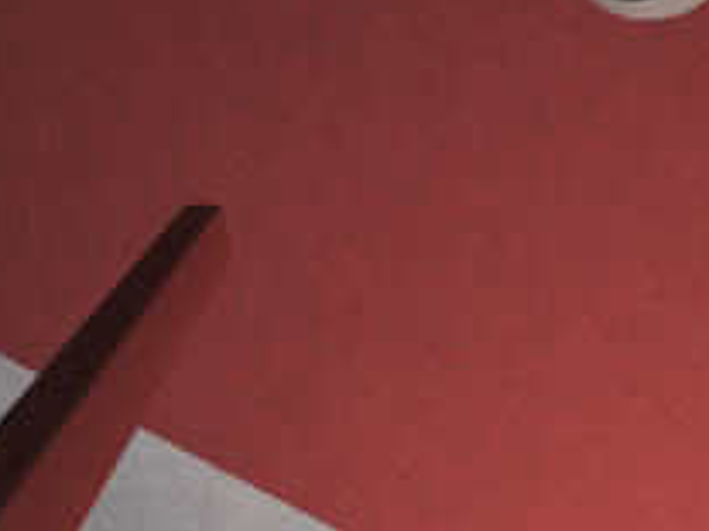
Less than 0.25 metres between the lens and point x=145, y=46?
Nope
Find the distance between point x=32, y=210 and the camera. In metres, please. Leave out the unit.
0.564
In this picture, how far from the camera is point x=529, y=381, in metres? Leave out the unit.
0.496
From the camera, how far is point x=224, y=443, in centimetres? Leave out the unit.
59.6
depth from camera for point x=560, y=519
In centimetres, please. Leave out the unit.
53.2
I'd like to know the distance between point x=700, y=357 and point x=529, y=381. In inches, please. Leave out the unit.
3.6
